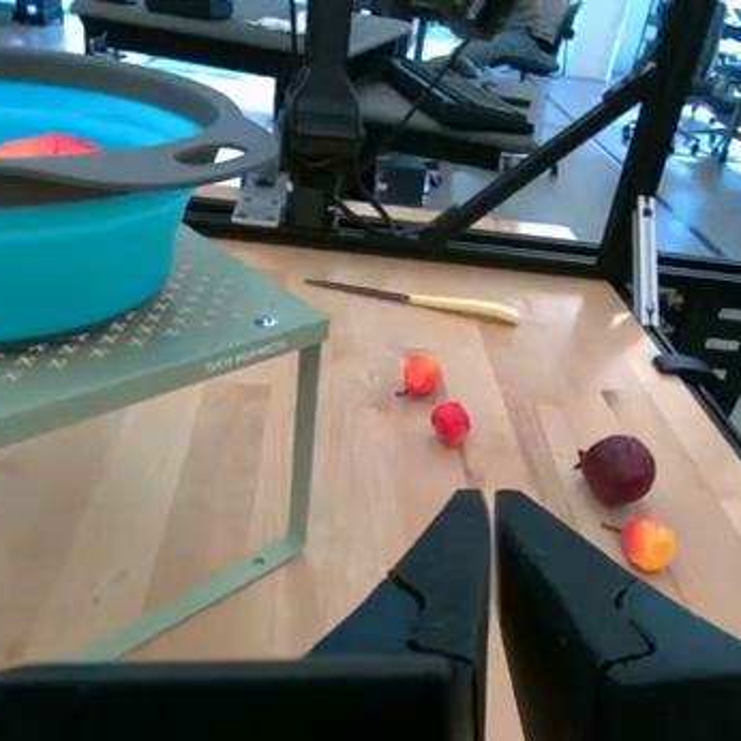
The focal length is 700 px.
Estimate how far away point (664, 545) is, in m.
0.42
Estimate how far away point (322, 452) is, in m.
0.48
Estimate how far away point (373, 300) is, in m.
0.69
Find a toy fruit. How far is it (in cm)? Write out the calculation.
Position in the image: (617, 467)
Edges: (601, 439), (637, 500)
Apparent span = sqrt((637 - 601)**2 + (500 - 439)**2) = 71 px
Real span ~ 4.7 cm
Distance = focal length * real span / apparent span = 700 * 4.7 / 71 = 46.3 cm
